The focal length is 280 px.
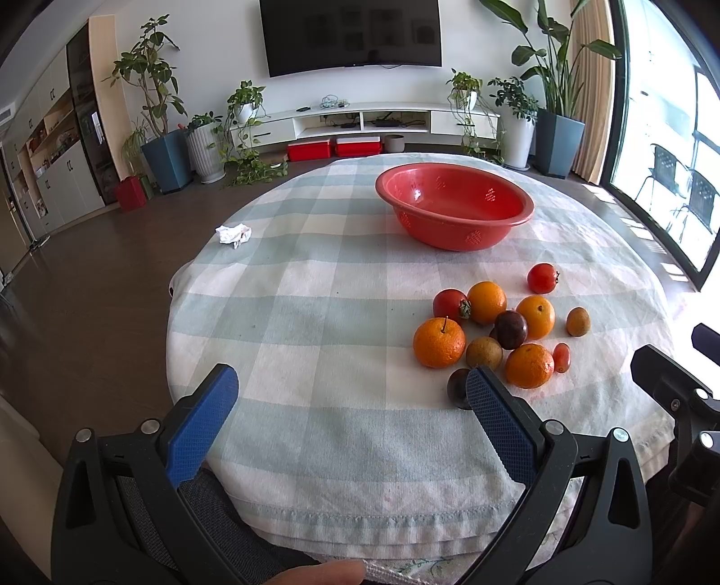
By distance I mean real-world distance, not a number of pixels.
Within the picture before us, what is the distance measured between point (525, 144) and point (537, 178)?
0.29m

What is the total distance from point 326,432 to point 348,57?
2330mm

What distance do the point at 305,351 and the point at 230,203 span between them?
68.61 inches

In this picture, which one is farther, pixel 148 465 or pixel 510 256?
pixel 510 256

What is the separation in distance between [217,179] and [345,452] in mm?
2411

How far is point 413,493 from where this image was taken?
0.430 ft

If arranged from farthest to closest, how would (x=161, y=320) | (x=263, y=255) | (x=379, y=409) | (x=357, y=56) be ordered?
(x=357, y=56)
(x=161, y=320)
(x=263, y=255)
(x=379, y=409)

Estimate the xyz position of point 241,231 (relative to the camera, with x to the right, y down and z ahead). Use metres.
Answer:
(-0.145, -0.074, 0.343)

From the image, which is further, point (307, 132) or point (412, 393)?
point (307, 132)

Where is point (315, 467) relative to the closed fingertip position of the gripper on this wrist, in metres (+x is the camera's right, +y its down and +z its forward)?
(-0.023, 0.080, 0.020)

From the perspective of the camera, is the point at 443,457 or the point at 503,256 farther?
the point at 503,256

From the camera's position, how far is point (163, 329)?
94.7cm

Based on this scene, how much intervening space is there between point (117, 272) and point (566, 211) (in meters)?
2.07

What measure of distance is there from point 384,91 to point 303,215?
207.4 centimetres

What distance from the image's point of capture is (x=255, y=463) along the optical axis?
0.15 meters

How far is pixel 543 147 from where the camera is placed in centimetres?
164.8

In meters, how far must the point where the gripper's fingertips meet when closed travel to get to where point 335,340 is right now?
0.10

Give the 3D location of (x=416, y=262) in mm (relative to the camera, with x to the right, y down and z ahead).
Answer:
(70, -28, 296)

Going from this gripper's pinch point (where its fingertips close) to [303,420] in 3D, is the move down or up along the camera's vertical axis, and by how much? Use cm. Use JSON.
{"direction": "down", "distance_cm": 5.8}

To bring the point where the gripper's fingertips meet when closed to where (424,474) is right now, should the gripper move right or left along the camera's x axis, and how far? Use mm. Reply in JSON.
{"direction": "right", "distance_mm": 46}

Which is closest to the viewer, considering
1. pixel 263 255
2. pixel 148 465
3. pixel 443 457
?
pixel 148 465

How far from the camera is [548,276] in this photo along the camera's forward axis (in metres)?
0.23

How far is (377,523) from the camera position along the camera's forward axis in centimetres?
11.9

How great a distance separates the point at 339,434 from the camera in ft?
0.55

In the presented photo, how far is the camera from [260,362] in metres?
0.22

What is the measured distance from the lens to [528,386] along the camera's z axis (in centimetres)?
16.3

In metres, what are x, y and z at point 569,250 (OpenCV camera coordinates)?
(0.300, -0.052, 0.293)
